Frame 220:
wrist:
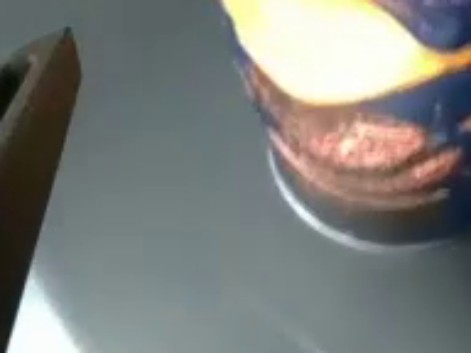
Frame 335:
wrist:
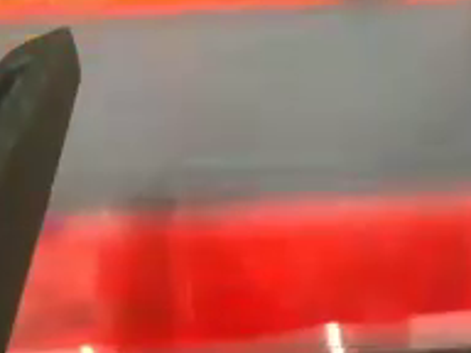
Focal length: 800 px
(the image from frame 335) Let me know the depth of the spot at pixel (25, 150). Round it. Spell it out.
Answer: Ten centimetres
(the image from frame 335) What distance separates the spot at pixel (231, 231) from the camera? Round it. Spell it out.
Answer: Twenty centimetres
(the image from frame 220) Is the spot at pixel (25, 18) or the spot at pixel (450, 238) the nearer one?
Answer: The spot at pixel (450, 238)
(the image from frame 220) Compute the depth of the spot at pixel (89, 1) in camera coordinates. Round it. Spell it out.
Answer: Twenty-five centimetres
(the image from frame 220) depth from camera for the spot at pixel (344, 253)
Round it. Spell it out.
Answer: Twenty-one centimetres
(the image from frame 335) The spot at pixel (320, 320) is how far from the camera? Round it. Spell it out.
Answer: Twenty-two centimetres
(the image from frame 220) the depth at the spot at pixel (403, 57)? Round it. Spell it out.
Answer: Twelve centimetres
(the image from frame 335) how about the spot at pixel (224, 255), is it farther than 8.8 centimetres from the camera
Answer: Yes
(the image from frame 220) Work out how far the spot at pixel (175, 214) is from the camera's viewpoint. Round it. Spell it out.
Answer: Twenty-two centimetres
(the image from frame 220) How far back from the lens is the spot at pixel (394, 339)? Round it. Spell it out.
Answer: Twenty centimetres
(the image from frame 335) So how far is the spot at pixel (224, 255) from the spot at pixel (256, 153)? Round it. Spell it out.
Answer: Three centimetres
